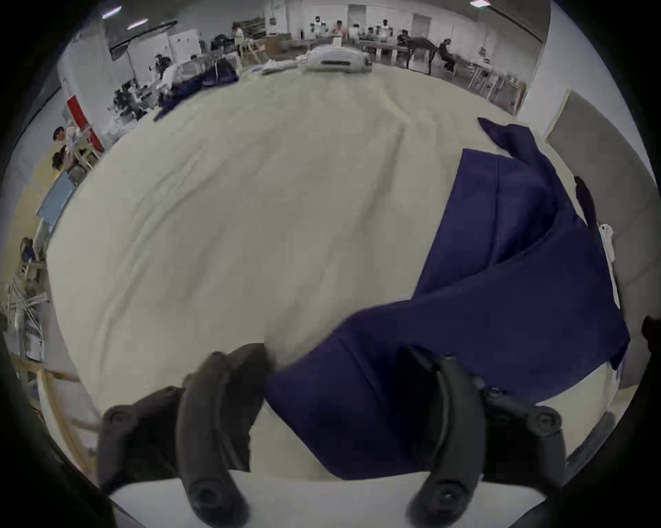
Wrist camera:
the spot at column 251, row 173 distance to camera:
0.186 m
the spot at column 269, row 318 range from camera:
0.128 m
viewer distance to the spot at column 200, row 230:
0.156 m
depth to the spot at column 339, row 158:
0.195 m
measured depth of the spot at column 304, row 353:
0.120 m
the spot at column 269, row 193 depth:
0.173 m
